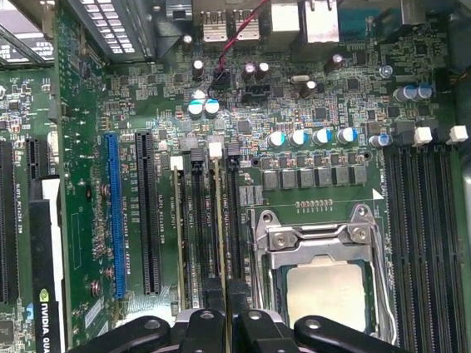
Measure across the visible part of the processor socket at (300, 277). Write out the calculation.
Real span: about 7.6 cm
Endpoints: (253, 280), (385, 273)
Apparent span = sqrt((385 - 253)^2 + (280 - 273)^2) = 132 px
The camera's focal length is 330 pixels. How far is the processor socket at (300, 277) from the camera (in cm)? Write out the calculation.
Depth = focal length * real span / apparent span = 330 * 7.6 / 132 = 19.0 cm
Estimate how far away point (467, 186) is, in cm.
19.5
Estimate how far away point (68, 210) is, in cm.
12.2
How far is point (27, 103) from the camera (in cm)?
19.1
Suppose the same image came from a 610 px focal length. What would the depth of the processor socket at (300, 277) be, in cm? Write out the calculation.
Depth = focal length * real span / apparent span = 610 * 7.6 / 132 = 35.1 cm
